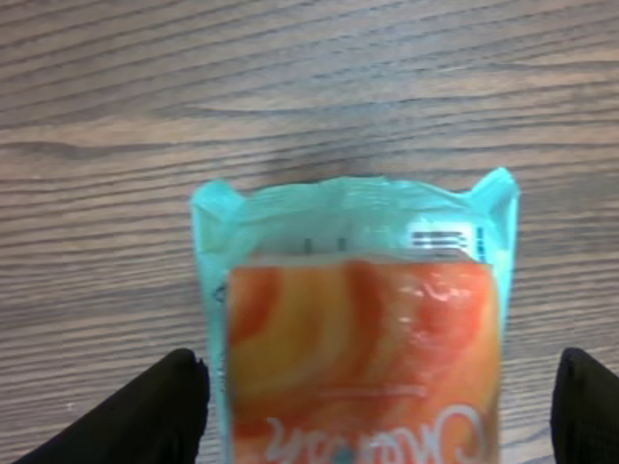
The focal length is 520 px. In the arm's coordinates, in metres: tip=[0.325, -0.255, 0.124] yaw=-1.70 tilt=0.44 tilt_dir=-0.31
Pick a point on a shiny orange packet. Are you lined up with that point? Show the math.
Shiny orange packet: pixel (363, 338)
Where the gripper would land: (366, 379)
Offset right in the image ≈ -0.001 m
Offset up in the image ≈ 0.008 m
Image right, in the arm's axes = (cos(yaw), sin(yaw)) = (cos(-1.70), sin(-1.70)) = (-0.129, -0.992)
Image up, in the arm's axes = (-sin(yaw), cos(yaw)) = (0.992, -0.129)
Move = offset right × image right + offset up × image up = -0.001 × (-0.129, -0.992) + 0.008 × (0.992, -0.129) = (0.008, 0.000) m
Goal = tip + move = (0.325, -0.255) + (0.008, 0.000) = (0.333, -0.255) m
Length of the move = √(0.008² + 0.000²) = 0.008 m
Lined up (within 0.02 m)? 0.008 < 0.02, so yes
